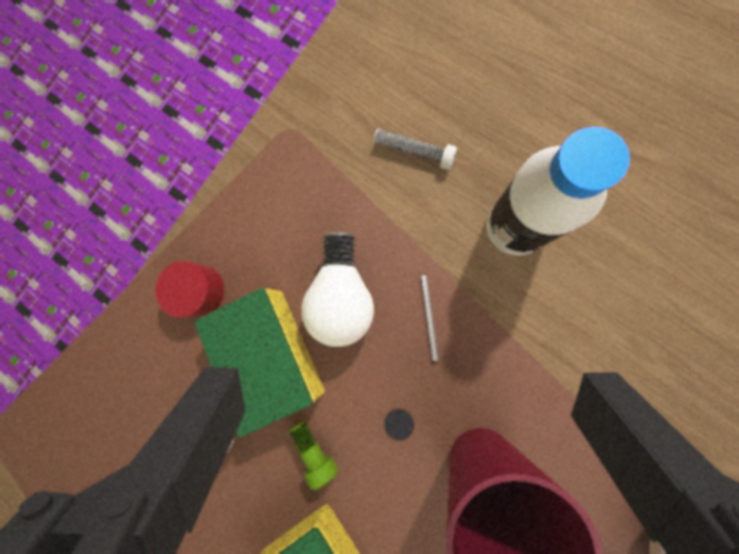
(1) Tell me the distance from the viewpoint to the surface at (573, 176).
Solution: about 16.5 cm
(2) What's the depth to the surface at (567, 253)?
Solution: about 28.3 cm
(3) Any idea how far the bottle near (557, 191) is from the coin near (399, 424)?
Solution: about 20.4 cm
